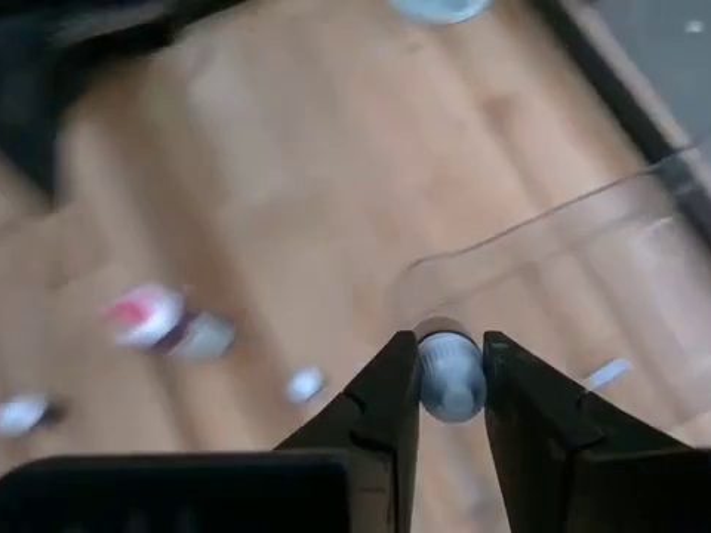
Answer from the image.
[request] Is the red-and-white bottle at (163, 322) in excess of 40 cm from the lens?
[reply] no
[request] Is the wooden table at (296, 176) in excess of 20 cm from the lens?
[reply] yes
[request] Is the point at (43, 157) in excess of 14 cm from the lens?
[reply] yes
